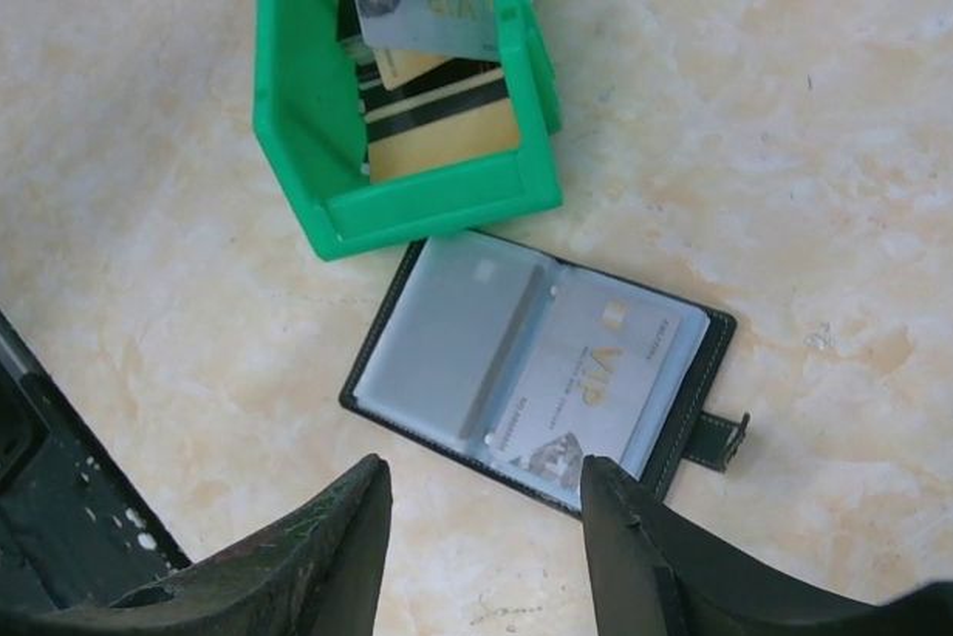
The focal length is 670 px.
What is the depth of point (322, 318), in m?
0.345
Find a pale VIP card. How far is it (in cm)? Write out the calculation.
Location: (576, 403)
Edge pixels: (541, 477), (627, 293)
Span in pixels = √((627 - 541)² + (477 - 293)²) = 203 px
Real span ≈ 8.6 cm
Depth = focal length · real span / span in pixels = 670 · 8.6 / 203 = 28.4 cm
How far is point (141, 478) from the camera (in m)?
0.357
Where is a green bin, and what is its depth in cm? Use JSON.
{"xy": [358, 215], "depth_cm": 30.3}
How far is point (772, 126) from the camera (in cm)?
29.5
